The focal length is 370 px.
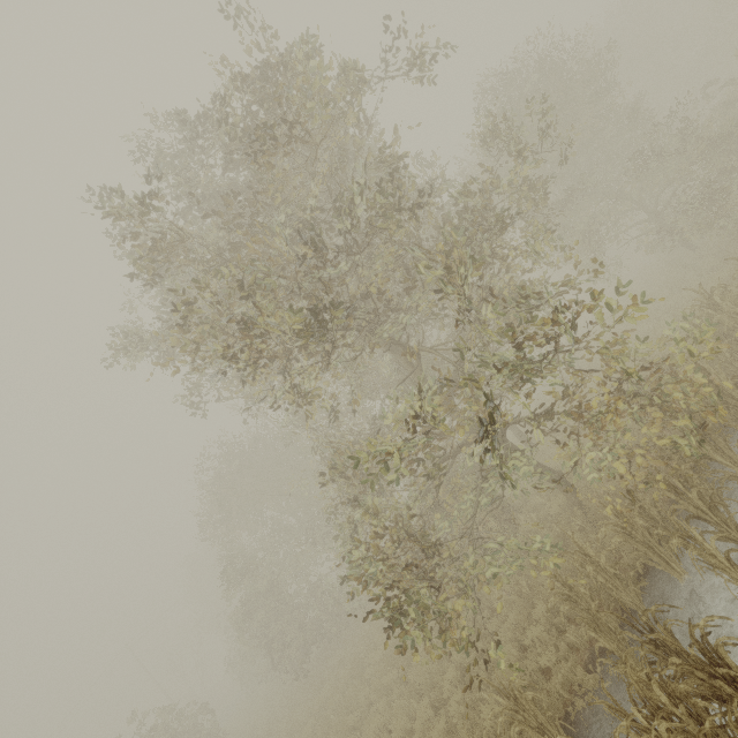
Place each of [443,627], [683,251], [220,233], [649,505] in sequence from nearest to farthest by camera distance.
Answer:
[443,627] < [649,505] < [220,233] < [683,251]

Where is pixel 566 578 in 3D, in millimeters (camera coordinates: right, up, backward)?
(3350, -3545, -6250)

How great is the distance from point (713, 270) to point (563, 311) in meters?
14.7

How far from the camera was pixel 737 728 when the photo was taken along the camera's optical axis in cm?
325

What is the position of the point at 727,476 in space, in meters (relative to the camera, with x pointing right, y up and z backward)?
(6.24, -1.88, -6.43)

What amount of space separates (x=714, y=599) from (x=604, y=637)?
1795 mm

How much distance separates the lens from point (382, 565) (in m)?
6.29

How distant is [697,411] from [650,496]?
2.97 metres

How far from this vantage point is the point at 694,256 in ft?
50.8

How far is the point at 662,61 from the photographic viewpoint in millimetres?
23234

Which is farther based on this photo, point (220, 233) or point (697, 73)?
point (697, 73)

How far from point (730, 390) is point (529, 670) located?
6467 millimetres

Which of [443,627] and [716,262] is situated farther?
[716,262]

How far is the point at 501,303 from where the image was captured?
953cm

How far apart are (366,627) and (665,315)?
1824 centimetres

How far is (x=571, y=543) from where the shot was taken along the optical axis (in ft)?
29.8

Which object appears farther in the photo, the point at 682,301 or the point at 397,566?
the point at 682,301

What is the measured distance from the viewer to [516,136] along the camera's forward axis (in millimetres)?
8234

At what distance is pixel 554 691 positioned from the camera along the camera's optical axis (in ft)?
21.2

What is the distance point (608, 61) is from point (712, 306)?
12149mm

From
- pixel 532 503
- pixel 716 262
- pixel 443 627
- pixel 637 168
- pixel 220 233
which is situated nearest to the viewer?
pixel 443 627

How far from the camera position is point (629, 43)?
2438cm
